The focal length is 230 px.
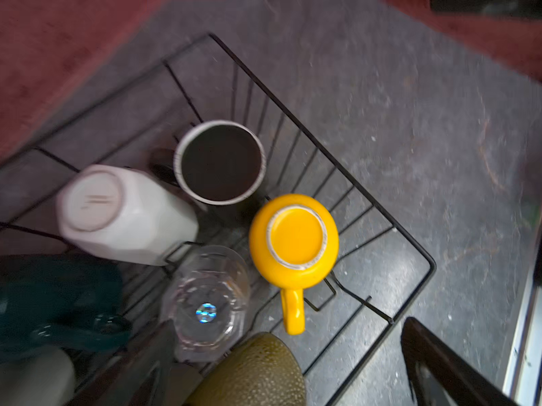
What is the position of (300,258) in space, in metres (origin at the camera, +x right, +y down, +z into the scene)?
(0.025, 0.043, 0.186)

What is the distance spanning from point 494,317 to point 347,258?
21.2 cm

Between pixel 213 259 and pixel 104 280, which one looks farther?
pixel 104 280

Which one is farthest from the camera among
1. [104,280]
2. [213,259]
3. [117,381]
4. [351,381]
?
[104,280]

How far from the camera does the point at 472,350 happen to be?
0.279 metres

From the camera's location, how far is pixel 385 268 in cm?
30.6

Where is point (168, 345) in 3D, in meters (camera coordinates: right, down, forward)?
(-0.039, 0.052, 0.092)

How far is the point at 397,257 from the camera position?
1.018 feet

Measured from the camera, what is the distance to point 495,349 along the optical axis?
27.8 cm

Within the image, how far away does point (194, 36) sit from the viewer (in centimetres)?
40.7

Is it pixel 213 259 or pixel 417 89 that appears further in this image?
pixel 417 89

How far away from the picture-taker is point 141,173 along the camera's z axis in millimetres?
214

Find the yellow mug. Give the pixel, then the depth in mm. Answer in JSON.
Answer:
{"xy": [296, 239], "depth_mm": 191}

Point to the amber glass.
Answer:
(257, 369)

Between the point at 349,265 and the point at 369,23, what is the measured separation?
42.5 centimetres

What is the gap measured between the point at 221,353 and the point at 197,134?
0.575 ft

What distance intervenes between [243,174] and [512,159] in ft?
1.476

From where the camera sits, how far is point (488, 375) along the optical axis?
0.271m

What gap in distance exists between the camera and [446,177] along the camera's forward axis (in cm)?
34.0
